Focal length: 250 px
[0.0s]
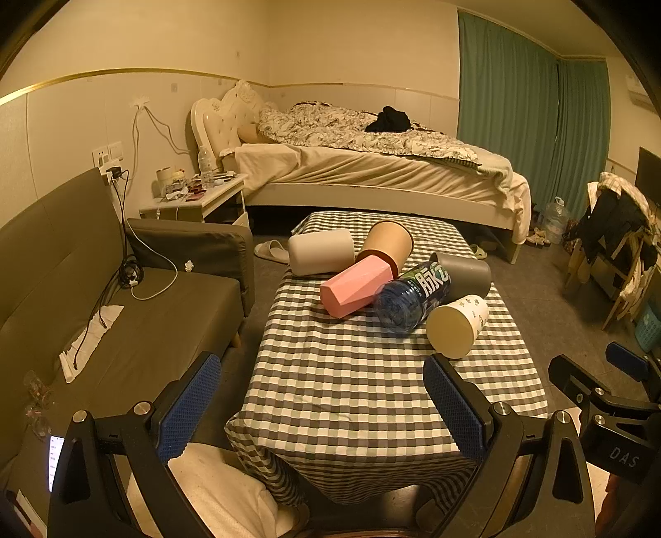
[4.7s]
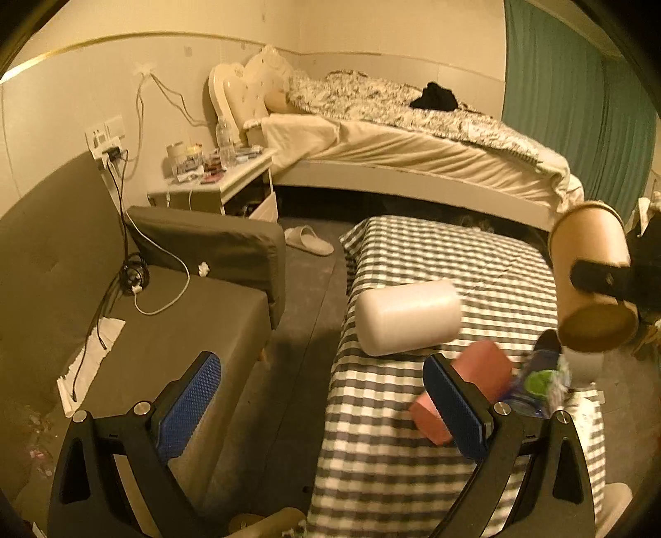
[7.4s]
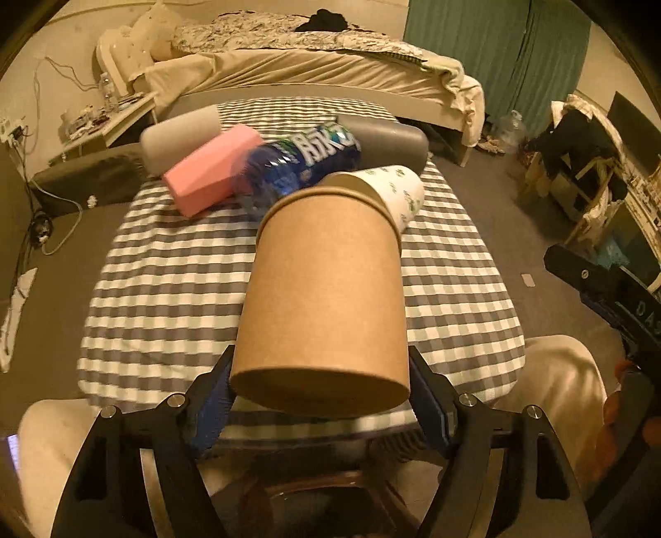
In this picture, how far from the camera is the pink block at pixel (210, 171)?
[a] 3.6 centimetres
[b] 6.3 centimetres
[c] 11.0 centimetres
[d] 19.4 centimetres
d

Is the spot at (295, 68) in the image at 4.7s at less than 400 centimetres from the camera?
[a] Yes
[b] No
a

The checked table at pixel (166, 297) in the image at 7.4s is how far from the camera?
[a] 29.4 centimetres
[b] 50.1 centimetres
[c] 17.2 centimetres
c

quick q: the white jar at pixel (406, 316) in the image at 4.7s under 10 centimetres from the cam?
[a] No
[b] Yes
a

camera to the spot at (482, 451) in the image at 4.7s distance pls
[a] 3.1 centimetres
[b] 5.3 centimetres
b

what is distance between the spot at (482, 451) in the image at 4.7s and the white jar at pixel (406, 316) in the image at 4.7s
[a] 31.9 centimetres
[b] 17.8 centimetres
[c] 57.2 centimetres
b

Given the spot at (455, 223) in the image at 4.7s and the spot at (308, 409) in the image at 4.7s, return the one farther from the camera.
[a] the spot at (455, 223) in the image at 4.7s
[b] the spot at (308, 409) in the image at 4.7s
a

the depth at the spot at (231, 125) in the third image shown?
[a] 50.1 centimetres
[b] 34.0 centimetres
b

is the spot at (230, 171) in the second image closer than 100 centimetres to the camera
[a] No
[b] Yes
b

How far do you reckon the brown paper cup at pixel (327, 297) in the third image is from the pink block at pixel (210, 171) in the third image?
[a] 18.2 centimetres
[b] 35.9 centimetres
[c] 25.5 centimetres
a

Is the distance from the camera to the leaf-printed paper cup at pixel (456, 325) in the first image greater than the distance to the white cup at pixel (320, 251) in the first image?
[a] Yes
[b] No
b

